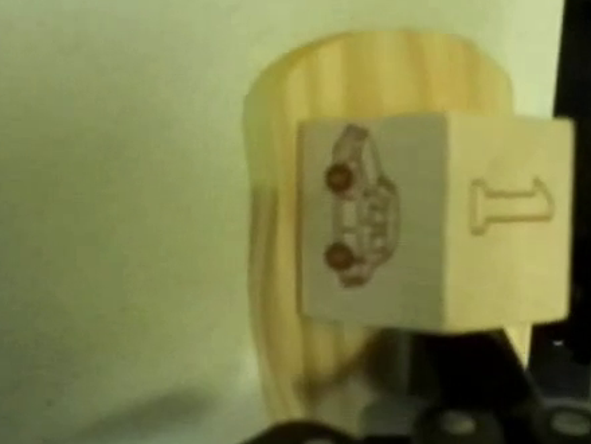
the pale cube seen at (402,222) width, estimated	4 cm
